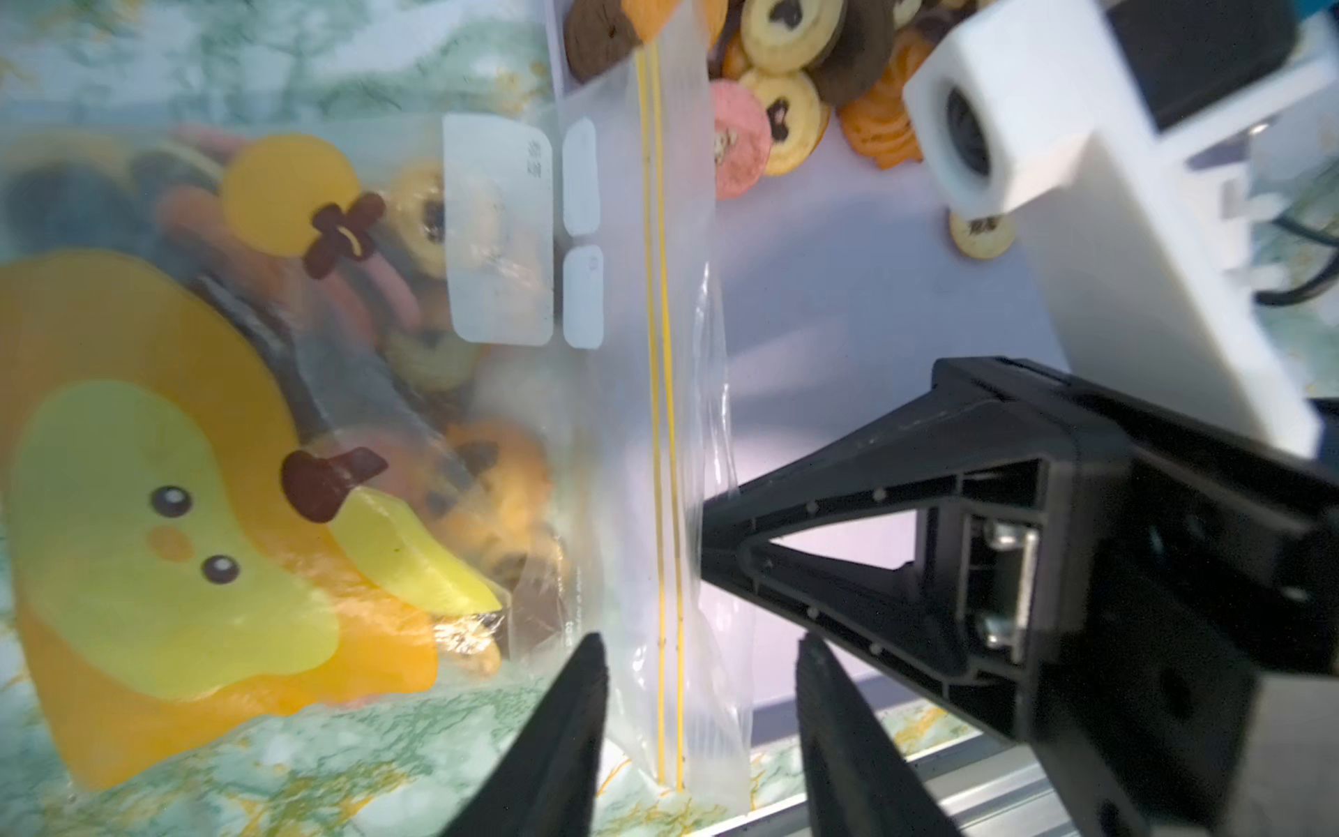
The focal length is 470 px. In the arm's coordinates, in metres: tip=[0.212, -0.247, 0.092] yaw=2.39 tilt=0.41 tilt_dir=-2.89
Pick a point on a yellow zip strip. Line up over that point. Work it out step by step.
Yellow zip strip: at (662, 687)
Where the gripper would land: (641, 509)
Gap right in the picture ≈ -0.001 m
Gap up in the picture ≈ -0.028 m
Picture right, in the arm's axes = (cos(yaw), sin(yaw)) = (cos(2.39), sin(2.39)) = (-0.731, 0.683)
Picture up, in the arm's axes = (-sin(yaw), cos(yaw)) = (-0.683, -0.731)
Move = gap right × picture right + gap up × picture up = -0.001 × (-0.731, 0.683) + (-0.028) × (-0.683, -0.731) = (0.020, 0.020) m
Goal = tip + move = (0.212, -0.247) + (0.020, 0.020) = (0.232, -0.227) m
Length of the move = √(0.020² + 0.020²) = 0.028 m
Lined up to begin with (within 0.02 m)? 0.028 ≥ 0.02, so no
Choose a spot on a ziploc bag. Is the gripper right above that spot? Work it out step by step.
Ziploc bag: at (332, 510)
Where the gripper would land: (641, 509)
Gap right in the picture ≈ -0.085 m
Gap up in the picture ≈ 0.019 m
Picture right, in the arm's axes = (cos(yaw), sin(yaw)) = (cos(2.39), sin(2.39)) = (-0.731, 0.683)
Picture up, in the arm's axes = (-sin(yaw), cos(yaw)) = (-0.683, -0.731)
Move = gap right × picture right + gap up × picture up = -0.085 × (-0.731, 0.683) + 0.019 × (-0.683, -0.731) = (0.049, -0.072) m
Goal = tip + move = (0.212, -0.247) + (0.049, -0.072) = (0.261, -0.319) m
Length of the move = √(0.049² + (-0.072)²) = 0.087 m
Lined up (within 0.02 m)? 0.087 ≥ 0.02, so no
